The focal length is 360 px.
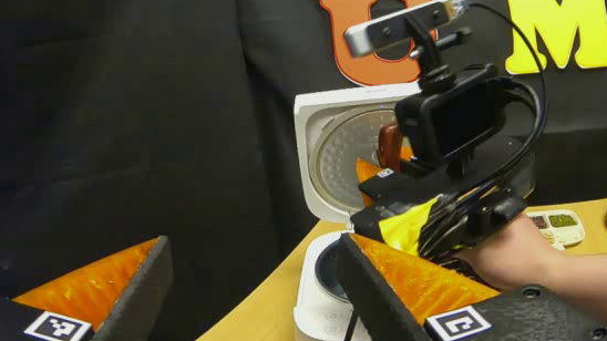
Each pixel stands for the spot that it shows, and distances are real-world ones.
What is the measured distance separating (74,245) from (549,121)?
113.1 centimetres

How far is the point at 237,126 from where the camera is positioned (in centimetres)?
93.6

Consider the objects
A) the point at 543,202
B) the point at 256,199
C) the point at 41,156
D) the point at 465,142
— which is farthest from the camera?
the point at 256,199

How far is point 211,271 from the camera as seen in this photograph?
37.72 inches

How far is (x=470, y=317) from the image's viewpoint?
0.08 metres

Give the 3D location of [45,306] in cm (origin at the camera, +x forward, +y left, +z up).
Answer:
(8.4, 7.7, -5.7)

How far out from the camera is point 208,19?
0.80 meters

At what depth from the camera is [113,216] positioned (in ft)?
2.37

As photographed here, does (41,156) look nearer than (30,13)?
No

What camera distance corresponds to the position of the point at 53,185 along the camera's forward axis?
60.2 cm

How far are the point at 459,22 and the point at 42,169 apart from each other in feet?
3.26

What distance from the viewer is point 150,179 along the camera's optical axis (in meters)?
0.78

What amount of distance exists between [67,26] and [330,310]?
0.72m

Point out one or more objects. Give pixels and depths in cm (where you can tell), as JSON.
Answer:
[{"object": "little tray", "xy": [558, 226]}, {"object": "white rice cooker", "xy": [321, 331], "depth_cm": 33.6}]

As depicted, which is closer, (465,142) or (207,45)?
(465,142)

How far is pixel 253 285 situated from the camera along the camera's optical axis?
3.613 feet

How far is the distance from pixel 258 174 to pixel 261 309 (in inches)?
21.74

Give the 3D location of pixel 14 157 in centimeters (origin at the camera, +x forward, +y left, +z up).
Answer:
(52.3, 55.1, -1.3)
